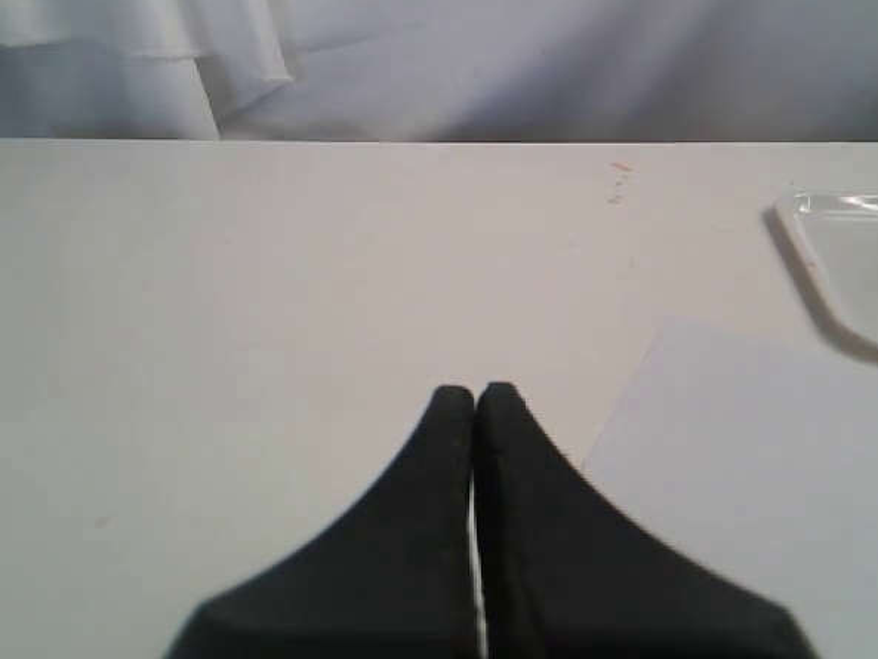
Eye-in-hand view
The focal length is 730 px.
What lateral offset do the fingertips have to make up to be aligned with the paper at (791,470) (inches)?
right: 5.9 inches

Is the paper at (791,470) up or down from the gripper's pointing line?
down

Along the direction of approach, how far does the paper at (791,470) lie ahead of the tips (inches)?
7.5 inches

